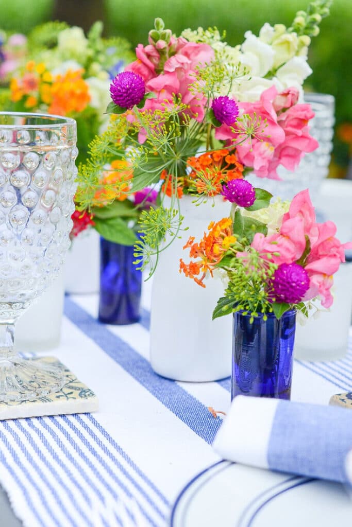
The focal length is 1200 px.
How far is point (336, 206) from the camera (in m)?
1.399
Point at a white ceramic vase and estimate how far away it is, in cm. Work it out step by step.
Position in the image: (188, 308)
Opposite edges: (188, 379), (190, 196)
Apparent size = √((190 - 188)² + (379 - 196)²) = 183 px
True size ≈ 14.7 cm
Depth = focal length · true size / apparent size = 1200 · 14.7 / 183 = 96.4 cm
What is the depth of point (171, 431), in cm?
85.7
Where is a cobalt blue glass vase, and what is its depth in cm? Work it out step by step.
Position in the image: (263, 355)
Opposite edges: (260, 396), (267, 315)
Apparent size = √((267 - 260)² + (396 - 315)²) = 81 px
True size ≈ 5.8 cm
Depth = focal length · true size / apparent size = 1200 · 5.8 / 81 = 85.9 cm
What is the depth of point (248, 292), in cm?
81.6
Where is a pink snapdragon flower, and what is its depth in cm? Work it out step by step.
Position in the image: (272, 132)
Opposite edges: (239, 159), (308, 105)
Apparent size = √((308 - 239)² + (159 - 105)²) = 88 px
True size ≈ 6.7 cm
Depth = focal length · true size / apparent size = 1200 · 6.7 / 88 = 91.4 cm
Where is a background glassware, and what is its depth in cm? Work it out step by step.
Position in the image: (310, 160)
Opposite edges: (286, 198), (333, 97)
Apparent size = √((333 - 286)² + (198 - 97)²) = 111 px
True size ≈ 11.6 cm
Depth = focal length · true size / apparent size = 1200 · 11.6 / 111 = 125.4 cm
